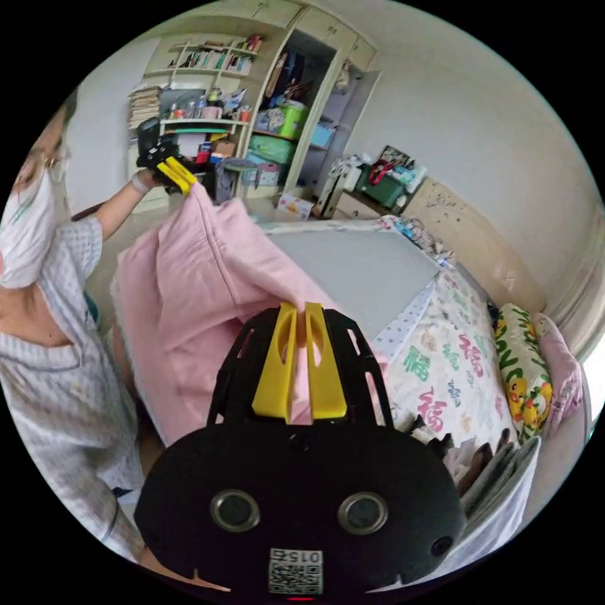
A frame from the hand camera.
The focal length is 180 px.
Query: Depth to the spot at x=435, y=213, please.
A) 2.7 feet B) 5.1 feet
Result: B
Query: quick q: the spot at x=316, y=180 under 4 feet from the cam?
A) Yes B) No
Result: B
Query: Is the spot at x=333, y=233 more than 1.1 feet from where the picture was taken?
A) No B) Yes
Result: B
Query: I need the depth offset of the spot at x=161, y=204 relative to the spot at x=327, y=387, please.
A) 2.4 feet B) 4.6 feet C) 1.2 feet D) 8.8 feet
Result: B
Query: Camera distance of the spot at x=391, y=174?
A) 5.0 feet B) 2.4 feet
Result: A
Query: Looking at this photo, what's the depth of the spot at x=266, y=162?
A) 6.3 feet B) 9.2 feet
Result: A
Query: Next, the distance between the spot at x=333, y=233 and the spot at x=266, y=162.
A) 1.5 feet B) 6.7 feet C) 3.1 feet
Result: B
